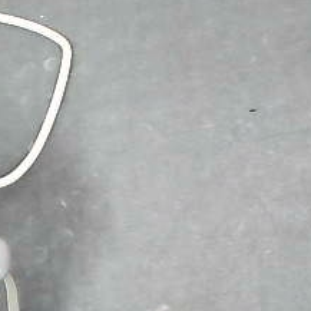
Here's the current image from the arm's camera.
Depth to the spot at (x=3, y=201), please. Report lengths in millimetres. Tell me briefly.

Depth: 530 millimetres.

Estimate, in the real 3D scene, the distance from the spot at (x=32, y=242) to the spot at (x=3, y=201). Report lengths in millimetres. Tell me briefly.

About 48 millimetres.

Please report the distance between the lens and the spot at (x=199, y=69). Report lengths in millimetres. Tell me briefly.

About 558 millimetres from the camera.

